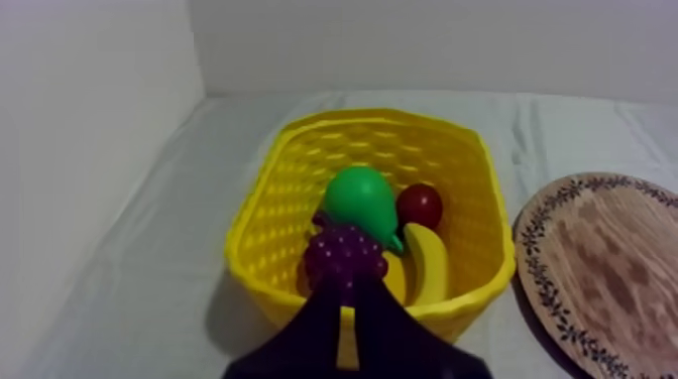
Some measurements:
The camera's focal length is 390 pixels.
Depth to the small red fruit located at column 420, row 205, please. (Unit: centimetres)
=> I'd estimate 37.6 cm.
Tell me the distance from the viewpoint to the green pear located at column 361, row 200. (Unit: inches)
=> Its depth is about 14.4 in.
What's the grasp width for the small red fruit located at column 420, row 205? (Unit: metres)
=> It's about 0.046 m across.
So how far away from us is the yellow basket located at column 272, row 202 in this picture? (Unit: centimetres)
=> That's 33.9 cm.
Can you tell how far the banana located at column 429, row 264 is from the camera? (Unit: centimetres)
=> It's roughly 32.6 cm from the lens.
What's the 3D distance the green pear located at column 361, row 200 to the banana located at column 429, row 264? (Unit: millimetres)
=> Approximately 88 mm.
